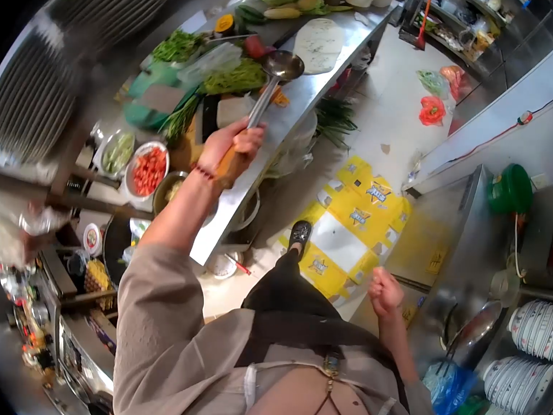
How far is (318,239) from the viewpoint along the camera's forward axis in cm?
145.2

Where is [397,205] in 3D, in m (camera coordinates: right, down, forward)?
(0.894, -0.023, 1.482)

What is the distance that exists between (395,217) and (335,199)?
46.6 centimetres

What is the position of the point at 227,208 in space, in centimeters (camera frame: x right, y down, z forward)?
(-15.5, 0.1, 69.1)

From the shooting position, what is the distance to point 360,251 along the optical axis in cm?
140.9

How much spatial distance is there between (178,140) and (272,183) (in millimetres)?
771

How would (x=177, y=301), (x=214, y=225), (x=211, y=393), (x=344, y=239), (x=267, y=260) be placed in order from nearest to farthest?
(x=211, y=393) < (x=177, y=301) < (x=214, y=225) < (x=344, y=239) < (x=267, y=260)

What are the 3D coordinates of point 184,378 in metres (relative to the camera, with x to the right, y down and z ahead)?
(-0.092, 0.158, 0.152)

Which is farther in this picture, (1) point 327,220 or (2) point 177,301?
(1) point 327,220

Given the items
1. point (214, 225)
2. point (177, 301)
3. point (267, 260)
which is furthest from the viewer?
point (267, 260)

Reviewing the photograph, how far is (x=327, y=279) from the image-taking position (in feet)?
4.514

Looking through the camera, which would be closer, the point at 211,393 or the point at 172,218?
the point at 211,393

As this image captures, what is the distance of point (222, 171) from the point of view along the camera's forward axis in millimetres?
287

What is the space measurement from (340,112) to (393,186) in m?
0.684

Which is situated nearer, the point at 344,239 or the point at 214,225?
the point at 214,225

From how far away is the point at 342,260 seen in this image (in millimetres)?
1403

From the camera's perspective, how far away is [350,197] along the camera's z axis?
4.961 feet

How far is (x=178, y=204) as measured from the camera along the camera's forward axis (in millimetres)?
311

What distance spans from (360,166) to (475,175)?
0.911 m

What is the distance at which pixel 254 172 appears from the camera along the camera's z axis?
0.712 m

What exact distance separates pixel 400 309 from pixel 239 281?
4.087 feet

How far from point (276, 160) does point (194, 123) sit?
1.422 ft

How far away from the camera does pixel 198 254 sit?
2.220 feet
